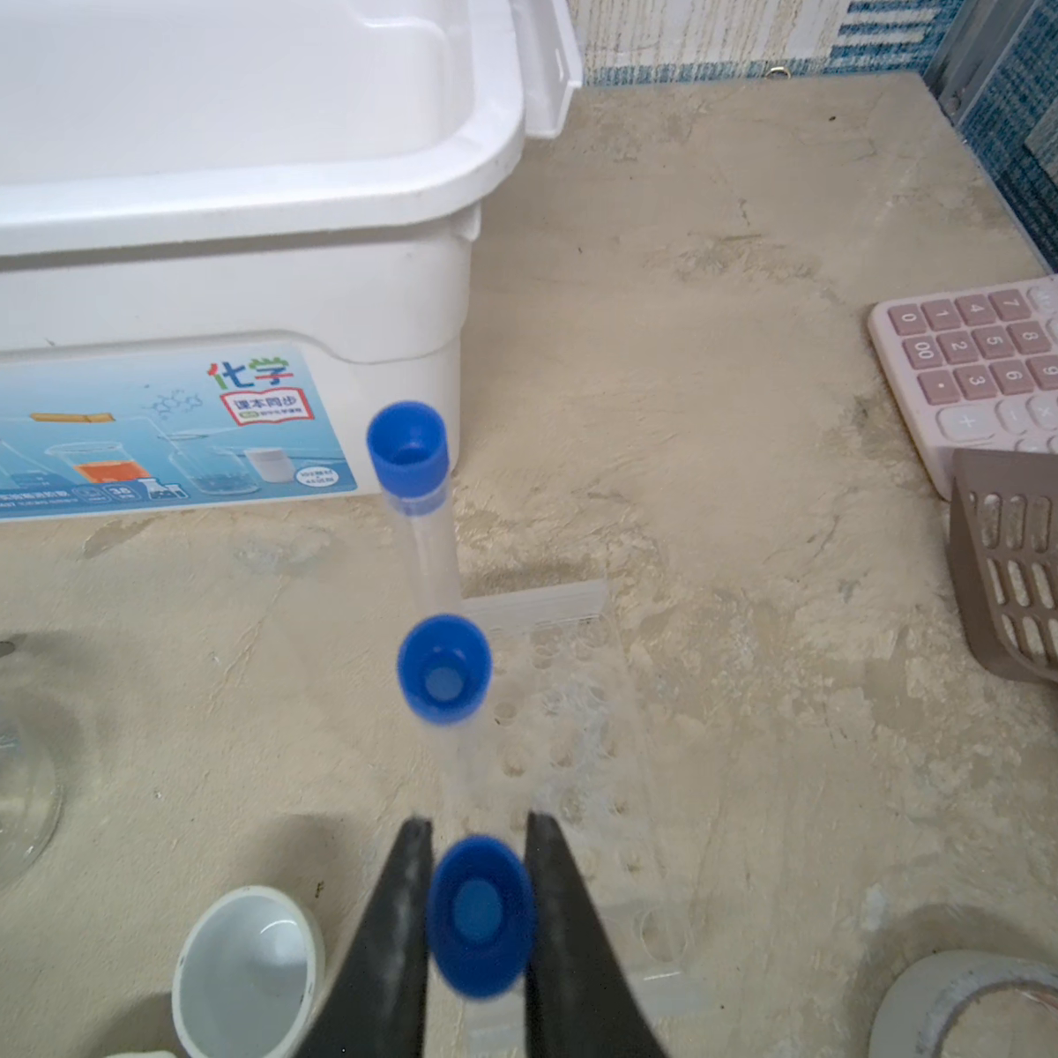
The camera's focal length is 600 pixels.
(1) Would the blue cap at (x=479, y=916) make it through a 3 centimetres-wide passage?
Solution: yes
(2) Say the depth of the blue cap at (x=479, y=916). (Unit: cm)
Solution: It's roughly 7.7 centimetres from the lens.
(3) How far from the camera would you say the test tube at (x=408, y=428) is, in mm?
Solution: About 115 millimetres.
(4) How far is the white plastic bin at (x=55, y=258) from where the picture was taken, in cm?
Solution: Somewhere near 15.1 centimetres.
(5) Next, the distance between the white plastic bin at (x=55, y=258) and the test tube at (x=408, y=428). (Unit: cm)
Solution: Straight line: 11.0 centimetres.
